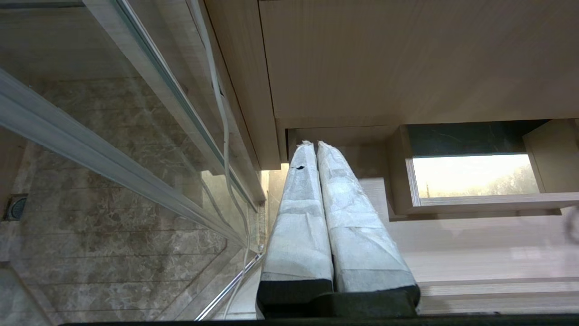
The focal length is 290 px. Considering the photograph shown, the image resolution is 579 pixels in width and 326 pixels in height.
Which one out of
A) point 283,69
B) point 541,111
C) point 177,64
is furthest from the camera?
point 541,111

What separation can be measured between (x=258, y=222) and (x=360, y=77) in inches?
24.32

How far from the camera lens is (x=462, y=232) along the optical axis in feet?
2.329

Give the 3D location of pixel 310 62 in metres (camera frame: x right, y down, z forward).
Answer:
(0.035, -0.151, 0.416)

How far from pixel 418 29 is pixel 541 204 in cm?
57.0

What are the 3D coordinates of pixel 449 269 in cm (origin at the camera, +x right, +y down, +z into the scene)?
(38.4, 23.6, 68.2)

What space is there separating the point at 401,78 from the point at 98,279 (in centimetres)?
99.3

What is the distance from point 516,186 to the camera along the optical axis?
30.30 inches

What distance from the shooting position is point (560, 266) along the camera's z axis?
683mm

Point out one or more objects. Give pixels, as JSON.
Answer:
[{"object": "glass partition", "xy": [113, 136]}]

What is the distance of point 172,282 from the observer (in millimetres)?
888

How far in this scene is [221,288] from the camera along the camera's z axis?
2.892 ft

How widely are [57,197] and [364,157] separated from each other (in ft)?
3.326

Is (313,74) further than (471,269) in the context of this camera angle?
No

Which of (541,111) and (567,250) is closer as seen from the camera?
(541,111)

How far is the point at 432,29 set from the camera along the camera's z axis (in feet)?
1.184

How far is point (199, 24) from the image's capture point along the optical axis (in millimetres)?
281

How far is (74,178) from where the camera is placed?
1.023 meters
